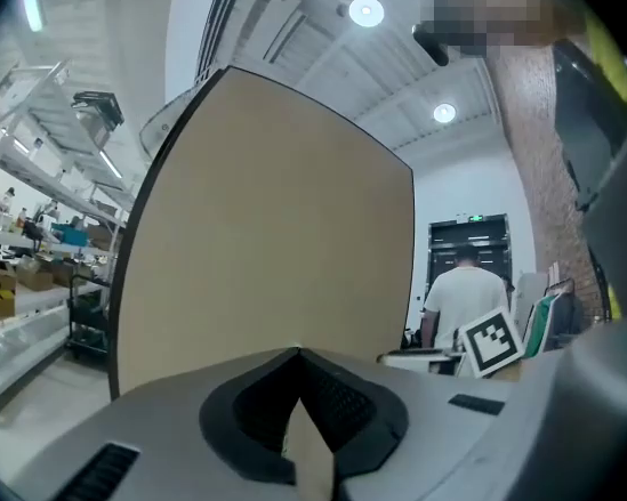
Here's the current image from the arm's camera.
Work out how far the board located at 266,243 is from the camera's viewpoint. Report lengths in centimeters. ~40.0 cm
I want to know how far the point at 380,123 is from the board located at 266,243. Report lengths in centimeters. ~555.4 cm
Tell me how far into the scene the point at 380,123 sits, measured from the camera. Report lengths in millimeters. ~4151 mm
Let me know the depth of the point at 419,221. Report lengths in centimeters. ~412.2 cm
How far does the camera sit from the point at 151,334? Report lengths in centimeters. ~24.7 cm
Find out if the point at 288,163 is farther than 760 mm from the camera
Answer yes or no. No
